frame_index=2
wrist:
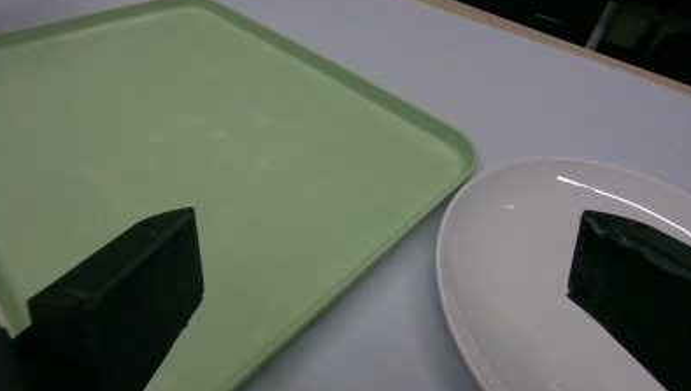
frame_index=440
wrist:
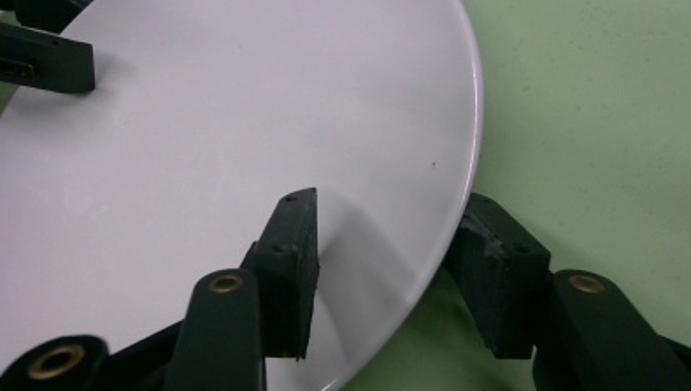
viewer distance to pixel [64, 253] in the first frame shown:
196 mm
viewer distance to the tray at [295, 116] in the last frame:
124 mm
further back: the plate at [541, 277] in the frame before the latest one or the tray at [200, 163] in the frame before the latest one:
the tray
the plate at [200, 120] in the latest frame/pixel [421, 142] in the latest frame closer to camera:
pixel [421, 142] in the latest frame
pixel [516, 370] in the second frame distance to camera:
92 mm
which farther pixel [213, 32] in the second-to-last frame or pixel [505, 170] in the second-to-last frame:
pixel [213, 32] in the second-to-last frame
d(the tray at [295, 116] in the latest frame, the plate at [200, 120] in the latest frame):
45 mm
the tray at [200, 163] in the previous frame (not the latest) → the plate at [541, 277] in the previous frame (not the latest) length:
215 mm
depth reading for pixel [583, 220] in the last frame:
100 mm
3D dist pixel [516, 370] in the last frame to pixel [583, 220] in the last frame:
43 mm
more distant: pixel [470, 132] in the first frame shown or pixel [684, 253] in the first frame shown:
pixel [470, 132] in the first frame shown
